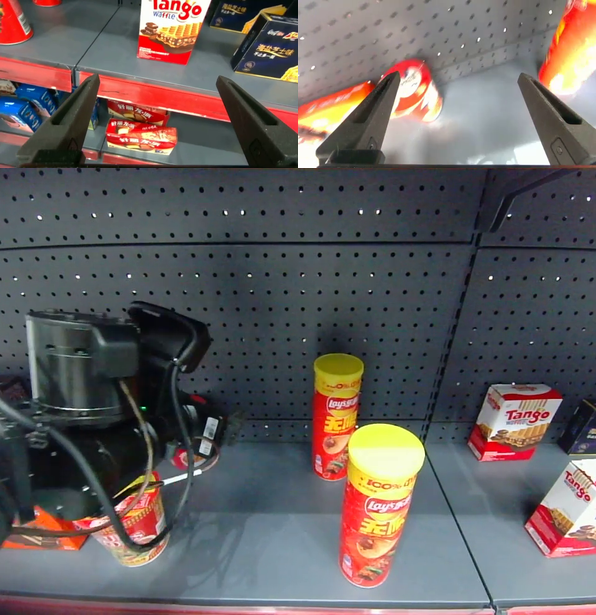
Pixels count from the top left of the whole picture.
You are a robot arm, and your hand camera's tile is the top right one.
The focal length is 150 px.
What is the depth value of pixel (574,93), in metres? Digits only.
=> 0.264
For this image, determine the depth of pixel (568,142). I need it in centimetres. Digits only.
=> 7.3
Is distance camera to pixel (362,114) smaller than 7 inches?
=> Yes
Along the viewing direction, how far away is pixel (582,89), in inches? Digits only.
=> 10.4
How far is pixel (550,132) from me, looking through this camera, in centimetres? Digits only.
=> 8.7
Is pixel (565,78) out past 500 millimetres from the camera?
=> No
